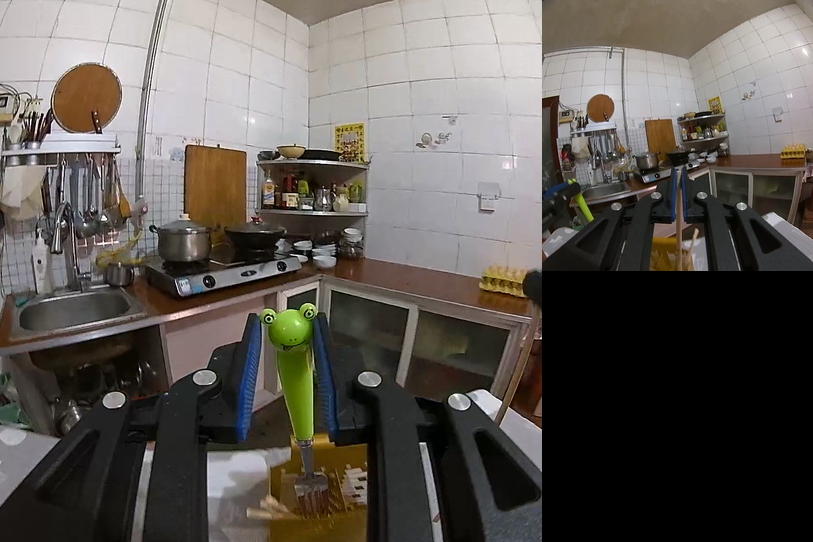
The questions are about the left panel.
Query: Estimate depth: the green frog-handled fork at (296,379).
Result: 0.12 m
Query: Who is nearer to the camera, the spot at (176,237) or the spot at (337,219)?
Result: the spot at (176,237)
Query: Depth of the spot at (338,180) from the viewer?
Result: 1.98 m
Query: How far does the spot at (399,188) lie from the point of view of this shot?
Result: 1.74 m
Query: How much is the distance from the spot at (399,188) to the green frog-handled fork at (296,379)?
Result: 1.91 m
